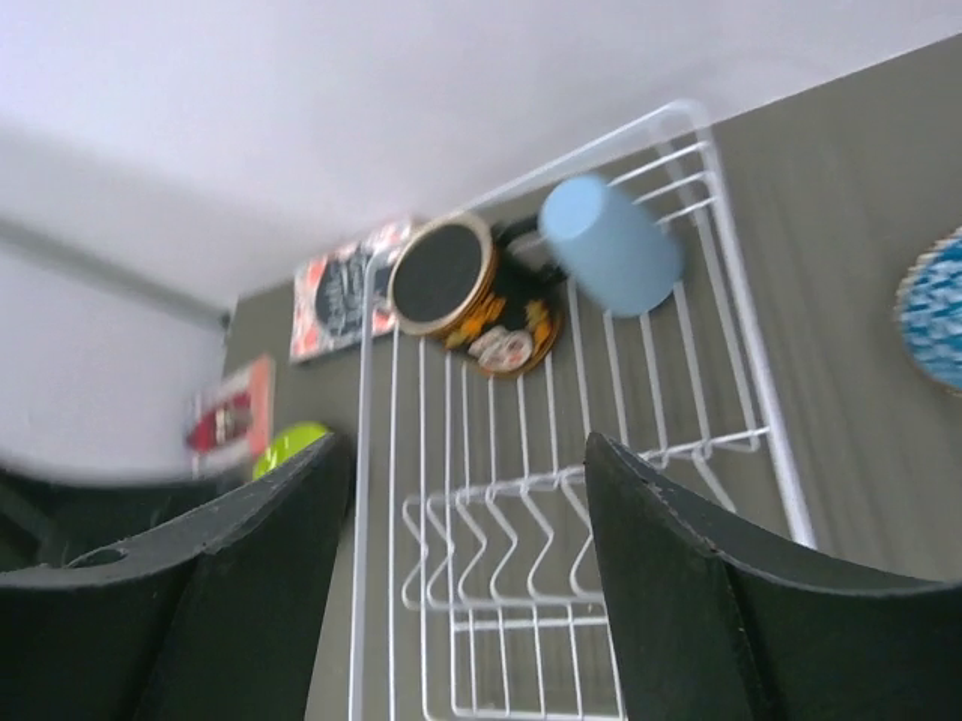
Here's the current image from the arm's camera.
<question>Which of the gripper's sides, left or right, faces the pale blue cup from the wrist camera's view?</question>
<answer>right</answer>
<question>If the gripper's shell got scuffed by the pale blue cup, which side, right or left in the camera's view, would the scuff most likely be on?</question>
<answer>right</answer>
